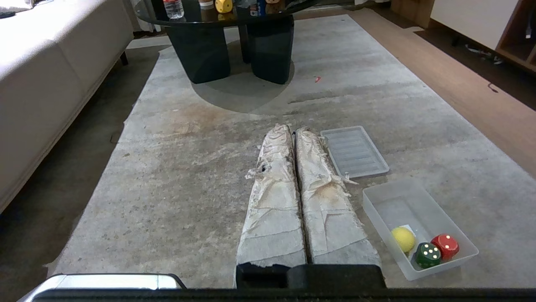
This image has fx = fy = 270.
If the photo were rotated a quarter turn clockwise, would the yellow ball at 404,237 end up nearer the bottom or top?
Bottom

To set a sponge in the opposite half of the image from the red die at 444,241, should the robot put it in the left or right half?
Left

